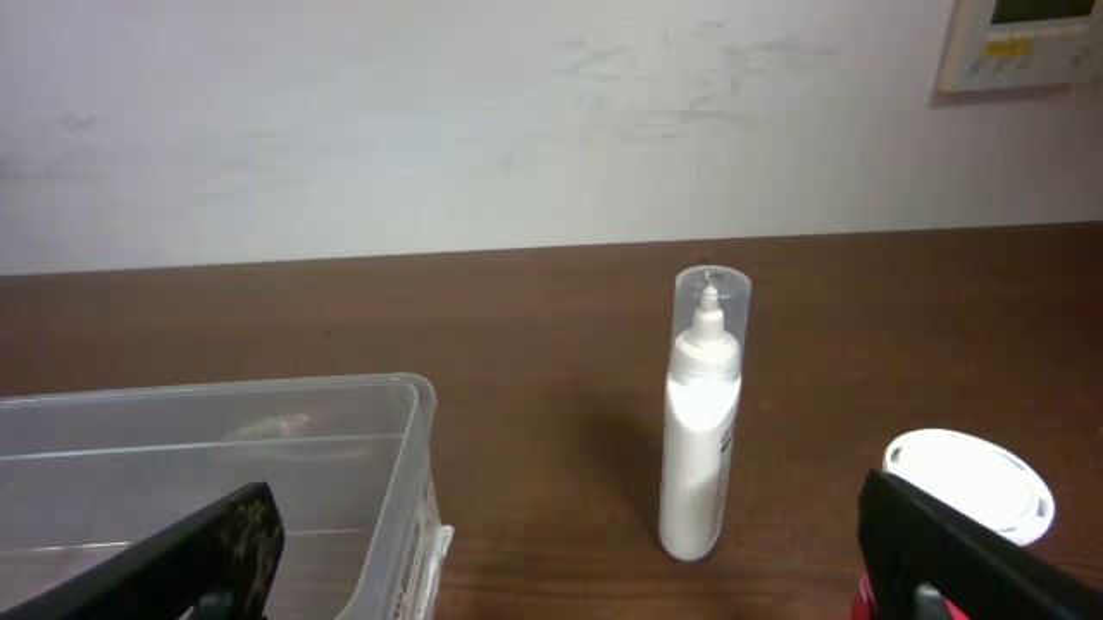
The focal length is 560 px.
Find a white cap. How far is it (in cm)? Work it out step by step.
Pixel: (707, 347)
Endpoints: (704, 290), (704, 378)
Span in pixels = 378 − 290 = 88 px
True span ≈ 3.4 cm
Distance from the camera = focal length × true span ÷ span in pixels = 560 × 3.4 ÷ 88 = 21.6 cm
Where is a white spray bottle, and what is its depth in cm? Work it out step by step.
Pixel: (710, 286)
Endpoints: (666, 410), (734, 416)
Span in pixels = √((734 − 666)² + (416 − 410)²) = 68 px
True span ≈ 2.7 cm
Distance from the camera = focal length × true span ÷ span in pixels = 560 × 2.7 ÷ 68 = 22.2 cm
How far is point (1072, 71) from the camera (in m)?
0.512
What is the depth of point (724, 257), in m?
0.576
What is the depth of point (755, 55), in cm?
52.6
